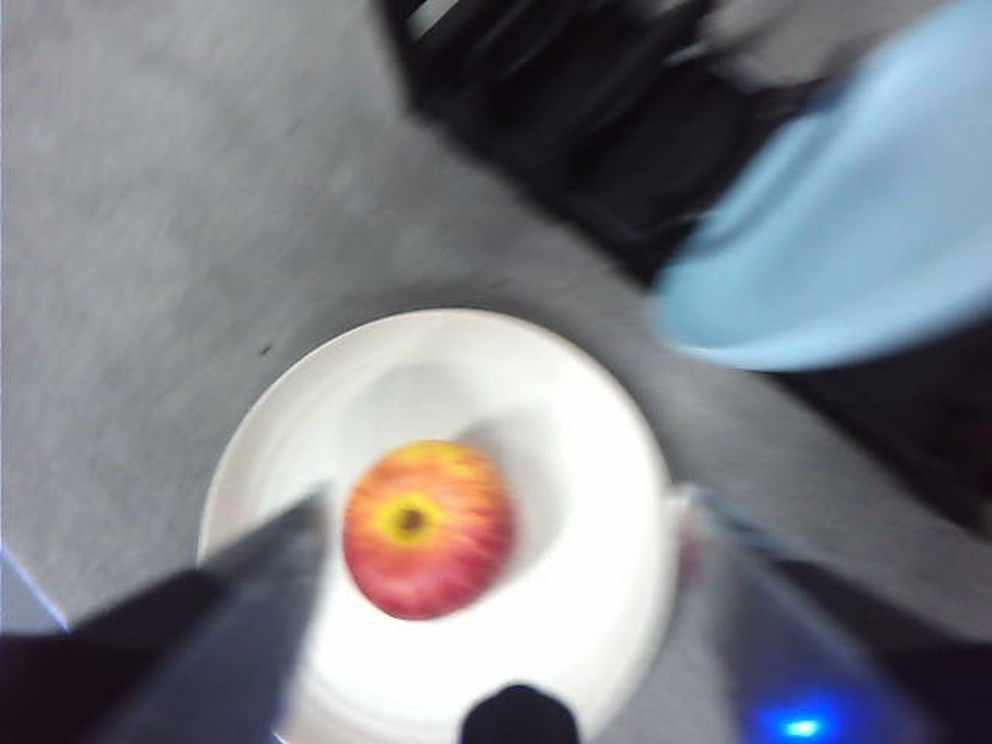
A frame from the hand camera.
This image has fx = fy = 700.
Operator: Which side of the cream plate at pixel column 574, row 616 are the gripper jaws on in the image, right or left?
Robot: Left
Operator: Is the claw currently positioned left of the apple?
Robot: No
